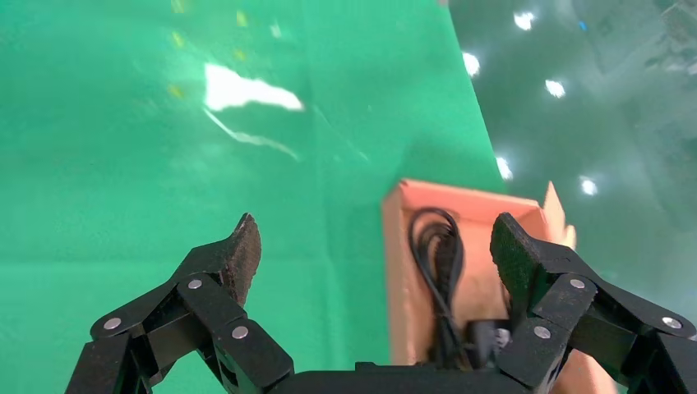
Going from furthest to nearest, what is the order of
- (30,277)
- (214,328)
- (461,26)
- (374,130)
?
(461,26) > (374,130) > (30,277) > (214,328)

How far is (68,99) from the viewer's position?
0.325 meters

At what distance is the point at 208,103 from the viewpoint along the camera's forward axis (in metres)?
0.376

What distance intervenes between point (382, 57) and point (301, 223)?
29.2cm

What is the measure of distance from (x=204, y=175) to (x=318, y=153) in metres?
0.122

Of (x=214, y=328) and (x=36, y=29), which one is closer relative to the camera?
(x=214, y=328)

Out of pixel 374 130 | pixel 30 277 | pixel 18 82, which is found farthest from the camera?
pixel 374 130

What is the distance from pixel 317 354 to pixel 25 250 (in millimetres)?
236

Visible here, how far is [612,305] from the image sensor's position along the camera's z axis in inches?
3.71

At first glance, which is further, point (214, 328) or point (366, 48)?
point (366, 48)

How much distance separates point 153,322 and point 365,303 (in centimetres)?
26.2

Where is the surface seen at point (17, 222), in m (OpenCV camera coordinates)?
(-0.252, 0.016, 0.268)

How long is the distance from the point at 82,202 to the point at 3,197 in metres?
0.050

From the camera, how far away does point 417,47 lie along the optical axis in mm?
551

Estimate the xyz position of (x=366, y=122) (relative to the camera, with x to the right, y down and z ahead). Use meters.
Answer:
(0.020, -0.097, 0.443)

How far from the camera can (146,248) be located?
292 mm

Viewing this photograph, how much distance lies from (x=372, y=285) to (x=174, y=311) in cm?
26.7

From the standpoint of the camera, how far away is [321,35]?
0.487m

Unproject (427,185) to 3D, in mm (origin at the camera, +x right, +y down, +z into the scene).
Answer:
(79, -16, 368)

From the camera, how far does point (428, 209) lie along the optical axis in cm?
38.8

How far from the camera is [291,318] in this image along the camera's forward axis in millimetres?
309

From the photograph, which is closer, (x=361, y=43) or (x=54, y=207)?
(x=54, y=207)

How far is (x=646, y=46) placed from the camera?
7.045 ft
